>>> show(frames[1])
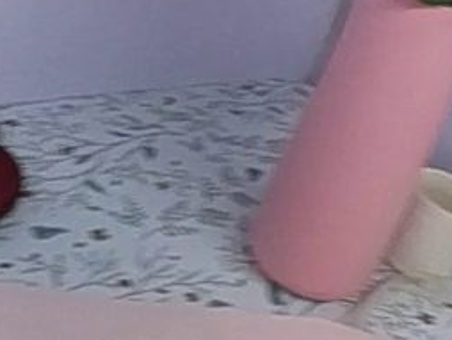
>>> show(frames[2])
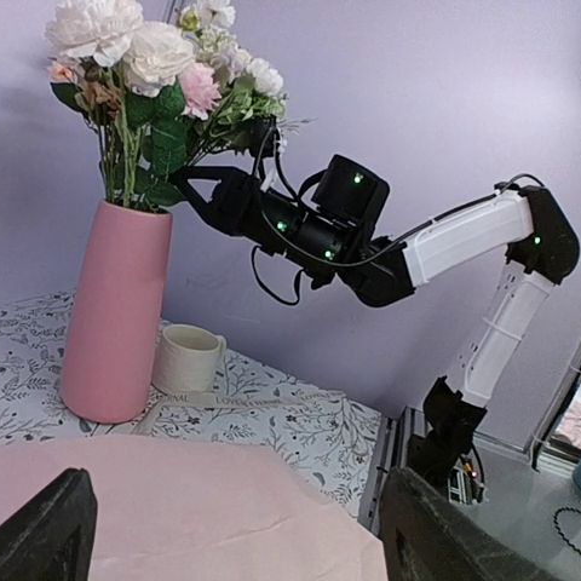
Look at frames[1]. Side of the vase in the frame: right.
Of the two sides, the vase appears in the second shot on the left.
